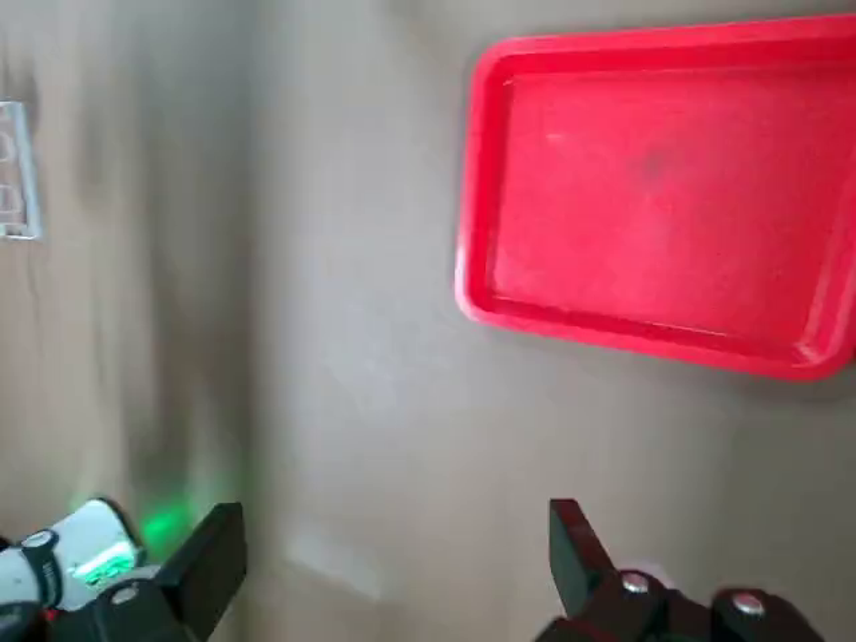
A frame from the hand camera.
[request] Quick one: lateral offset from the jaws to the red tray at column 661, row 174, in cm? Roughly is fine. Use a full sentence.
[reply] The left-right offset of the red tray at column 661, row 174 with respect to the end effector is 21cm to the right.
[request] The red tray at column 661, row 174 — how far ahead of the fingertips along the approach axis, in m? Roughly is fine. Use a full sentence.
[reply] Counting only the direction the gripper points, the red tray at column 661, row 174 is ahead of the jaw tips by 0.32m.
